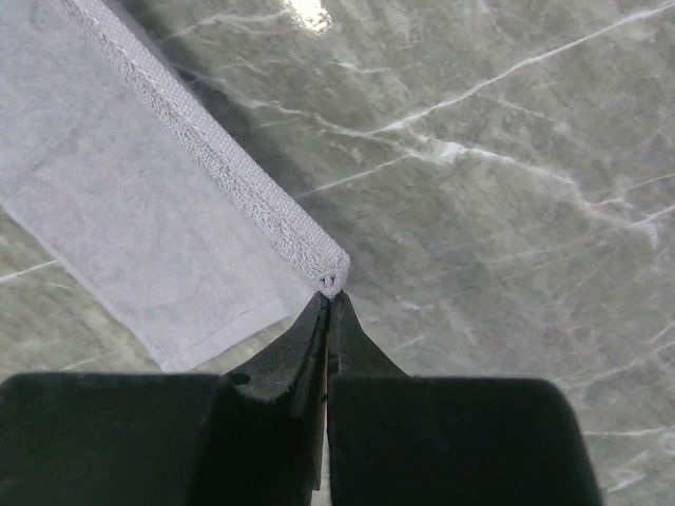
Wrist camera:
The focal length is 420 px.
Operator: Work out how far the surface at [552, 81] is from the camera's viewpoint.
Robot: 23.4 centimetres.
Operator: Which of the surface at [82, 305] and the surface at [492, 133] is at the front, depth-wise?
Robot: The surface at [492, 133].
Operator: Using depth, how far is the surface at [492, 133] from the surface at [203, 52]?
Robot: 17.2 centimetres.
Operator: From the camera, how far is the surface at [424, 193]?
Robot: 25.6 centimetres.
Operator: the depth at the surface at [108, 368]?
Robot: 30.2 centimetres.
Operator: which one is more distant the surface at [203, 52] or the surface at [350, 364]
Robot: The surface at [203, 52].
